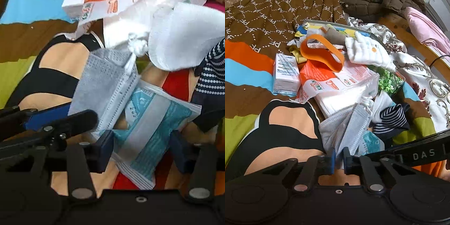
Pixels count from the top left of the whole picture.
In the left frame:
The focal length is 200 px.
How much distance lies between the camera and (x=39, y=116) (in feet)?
0.511

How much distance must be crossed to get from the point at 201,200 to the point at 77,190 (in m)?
0.041

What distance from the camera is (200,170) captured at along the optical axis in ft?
0.234

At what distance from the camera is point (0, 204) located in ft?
0.173

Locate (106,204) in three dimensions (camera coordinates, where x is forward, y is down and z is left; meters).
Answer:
(0.059, 0.029, 0.003)

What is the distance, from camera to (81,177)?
0.073 m

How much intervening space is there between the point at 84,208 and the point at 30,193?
0.019m

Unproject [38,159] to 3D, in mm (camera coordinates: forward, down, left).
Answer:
(84, 21, 34)

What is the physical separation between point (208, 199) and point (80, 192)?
42 millimetres

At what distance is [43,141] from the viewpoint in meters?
0.116

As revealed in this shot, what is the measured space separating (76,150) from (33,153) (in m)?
0.021

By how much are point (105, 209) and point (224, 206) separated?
36 millimetres

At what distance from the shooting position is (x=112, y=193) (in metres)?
0.064

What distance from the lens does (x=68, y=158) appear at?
86 mm

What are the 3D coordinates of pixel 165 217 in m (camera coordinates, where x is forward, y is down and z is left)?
(0.050, 0.030, -0.014)

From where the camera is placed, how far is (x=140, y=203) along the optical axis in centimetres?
5.8

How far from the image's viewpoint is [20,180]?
0.215ft
